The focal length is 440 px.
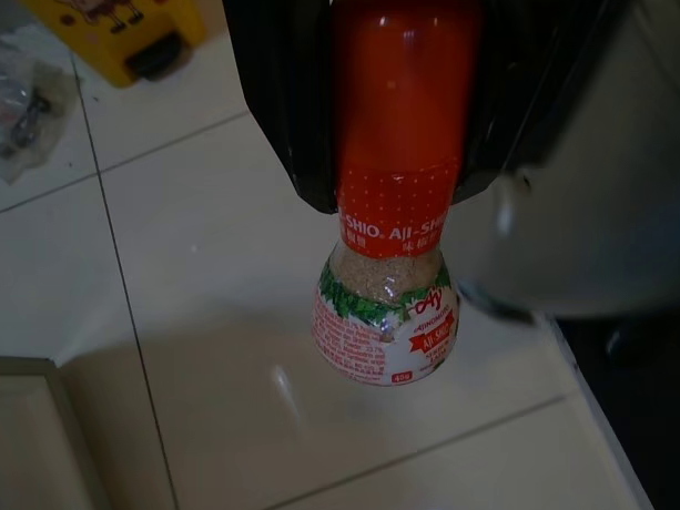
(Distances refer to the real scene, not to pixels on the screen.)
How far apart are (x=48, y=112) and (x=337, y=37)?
31.31 inches

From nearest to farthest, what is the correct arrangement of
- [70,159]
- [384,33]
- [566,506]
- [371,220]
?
[384,33] < [371,220] < [566,506] < [70,159]

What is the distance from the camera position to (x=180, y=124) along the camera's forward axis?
679 millimetres

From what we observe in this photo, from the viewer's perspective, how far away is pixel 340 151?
7.8 centimetres

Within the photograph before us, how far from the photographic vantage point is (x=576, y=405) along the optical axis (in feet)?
1.72

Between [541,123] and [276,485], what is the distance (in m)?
0.58

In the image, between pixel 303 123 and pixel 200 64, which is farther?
pixel 200 64

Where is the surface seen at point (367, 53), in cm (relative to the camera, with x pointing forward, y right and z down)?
(6.6, 0.4, -3.0)

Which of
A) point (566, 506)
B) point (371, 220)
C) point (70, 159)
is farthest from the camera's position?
point (70, 159)

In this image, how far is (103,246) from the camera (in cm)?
65.2

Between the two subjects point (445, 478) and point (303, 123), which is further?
point (445, 478)

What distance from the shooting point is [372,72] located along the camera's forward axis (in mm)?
67

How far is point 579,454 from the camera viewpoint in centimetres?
52.2

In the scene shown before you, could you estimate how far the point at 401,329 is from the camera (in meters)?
0.10

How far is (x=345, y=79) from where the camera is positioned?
7.0cm

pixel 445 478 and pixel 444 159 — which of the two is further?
pixel 445 478

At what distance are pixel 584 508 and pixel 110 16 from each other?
0.85m

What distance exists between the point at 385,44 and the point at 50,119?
803 millimetres

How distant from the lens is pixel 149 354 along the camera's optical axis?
595mm

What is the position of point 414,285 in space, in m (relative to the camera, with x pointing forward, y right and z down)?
(0.100, 0.017, 0.007)

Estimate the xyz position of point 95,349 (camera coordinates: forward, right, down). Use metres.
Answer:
(0.603, -0.335, 0.130)

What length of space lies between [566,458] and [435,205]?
22.42 inches

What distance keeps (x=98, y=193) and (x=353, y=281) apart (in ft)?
2.25
